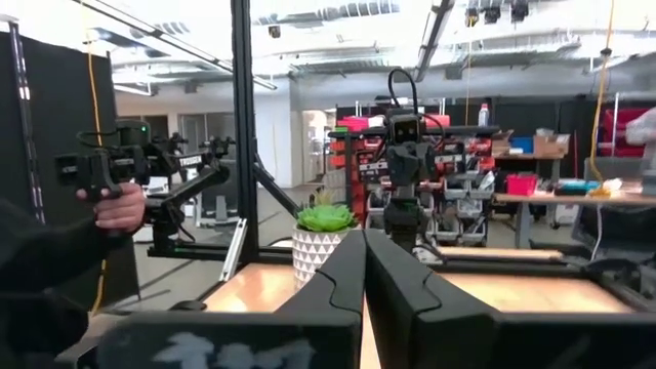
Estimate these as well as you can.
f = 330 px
Estimate how far from the lens the surface at 543,25 is.
Answer: About 4.01 m
Work out how far the surface at 66,199 is from the surface at 115,263.
Answer: About 0.57 m
For this image, determine the depth of the surface at 383,243.
Answer: About 0.09 m
